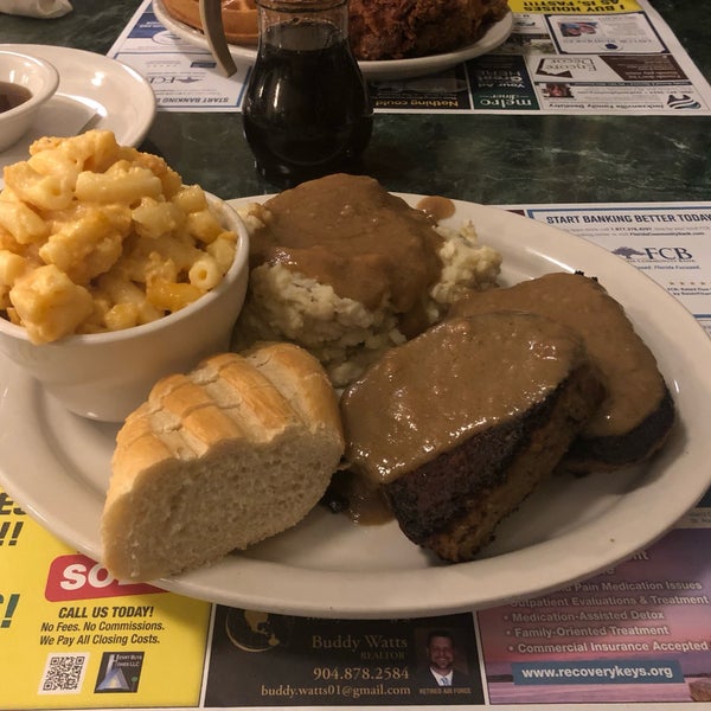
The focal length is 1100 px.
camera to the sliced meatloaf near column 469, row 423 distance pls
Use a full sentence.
The camera is separated from the sliced meatloaf near column 469, row 423 by 394 millimeters.

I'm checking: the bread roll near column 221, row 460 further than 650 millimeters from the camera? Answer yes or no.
no

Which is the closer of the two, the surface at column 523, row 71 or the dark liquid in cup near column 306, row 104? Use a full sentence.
Of the dark liquid in cup near column 306, row 104 and the surface at column 523, row 71, the one nearer the lens is the dark liquid in cup near column 306, row 104.

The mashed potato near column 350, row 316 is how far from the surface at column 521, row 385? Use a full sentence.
Measured in 3D, the distance from the surface at column 521, row 385 to the mashed potato near column 350, row 316 is 90 millimeters.

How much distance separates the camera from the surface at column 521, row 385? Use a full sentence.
The surface at column 521, row 385 has a depth from the camera of 397 millimeters.

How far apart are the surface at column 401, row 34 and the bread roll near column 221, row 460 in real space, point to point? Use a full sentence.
The distance from the surface at column 401, row 34 to the bread roll near column 221, row 460 is 425 millimeters.

